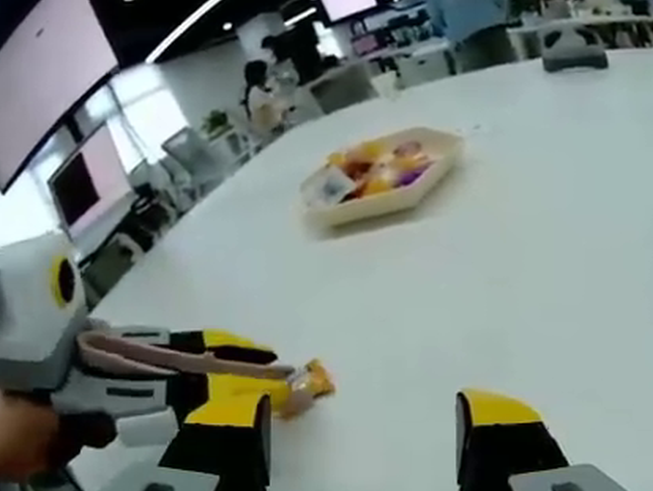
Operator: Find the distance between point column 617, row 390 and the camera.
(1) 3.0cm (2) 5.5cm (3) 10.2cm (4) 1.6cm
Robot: 3
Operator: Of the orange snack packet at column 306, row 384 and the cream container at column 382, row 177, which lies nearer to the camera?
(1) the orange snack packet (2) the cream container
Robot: 1
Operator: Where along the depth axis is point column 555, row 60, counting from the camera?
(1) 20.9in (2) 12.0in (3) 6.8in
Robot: 1
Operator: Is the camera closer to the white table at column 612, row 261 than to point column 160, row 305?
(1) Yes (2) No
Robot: 1
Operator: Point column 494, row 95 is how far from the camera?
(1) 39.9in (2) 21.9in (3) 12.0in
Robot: 2
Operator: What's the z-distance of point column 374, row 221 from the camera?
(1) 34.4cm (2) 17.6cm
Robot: 1
